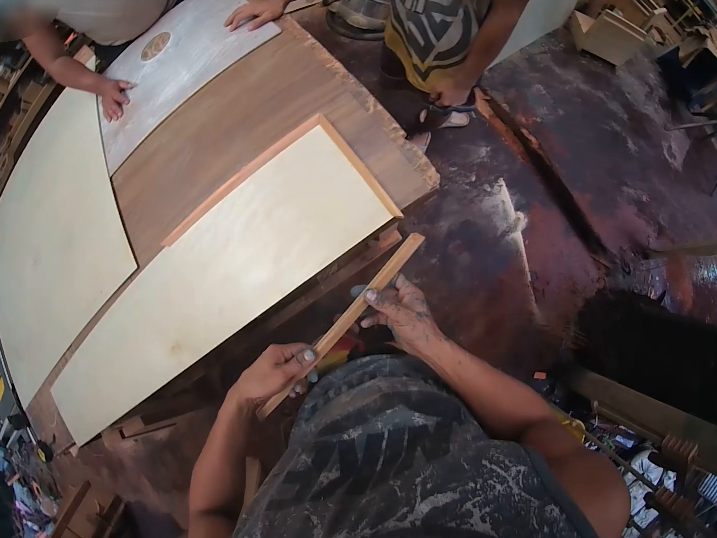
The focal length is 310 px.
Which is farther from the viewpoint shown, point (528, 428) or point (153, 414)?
point (153, 414)

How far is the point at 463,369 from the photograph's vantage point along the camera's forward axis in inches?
15.95

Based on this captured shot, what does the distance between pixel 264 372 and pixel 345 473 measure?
0.196 metres

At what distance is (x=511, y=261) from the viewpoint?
1317 millimetres

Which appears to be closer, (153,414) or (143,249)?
(143,249)

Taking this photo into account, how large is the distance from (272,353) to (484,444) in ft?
1.015

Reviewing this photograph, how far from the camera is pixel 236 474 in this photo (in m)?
0.341

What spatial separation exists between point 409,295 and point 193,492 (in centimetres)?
44.4

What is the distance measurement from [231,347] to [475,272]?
109.6cm

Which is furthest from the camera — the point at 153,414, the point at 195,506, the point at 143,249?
the point at 153,414

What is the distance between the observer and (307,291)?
1.189 m

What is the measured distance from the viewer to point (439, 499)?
0.185 meters

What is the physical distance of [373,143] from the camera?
0.511m

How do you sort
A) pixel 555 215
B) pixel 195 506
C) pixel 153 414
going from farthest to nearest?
pixel 555 215 > pixel 153 414 > pixel 195 506

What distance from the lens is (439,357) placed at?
416 millimetres

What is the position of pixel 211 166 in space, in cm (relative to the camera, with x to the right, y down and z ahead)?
(-28.5, -19.7, 52.6)

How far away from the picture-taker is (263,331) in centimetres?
116.5

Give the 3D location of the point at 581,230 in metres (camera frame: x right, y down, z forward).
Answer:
(1.149, -0.182, 1.274)

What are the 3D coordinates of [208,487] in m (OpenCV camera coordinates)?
(-0.205, 0.310, 0.312)

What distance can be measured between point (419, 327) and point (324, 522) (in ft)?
0.914

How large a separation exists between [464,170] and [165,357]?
1.383 metres

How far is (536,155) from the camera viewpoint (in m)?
1.363
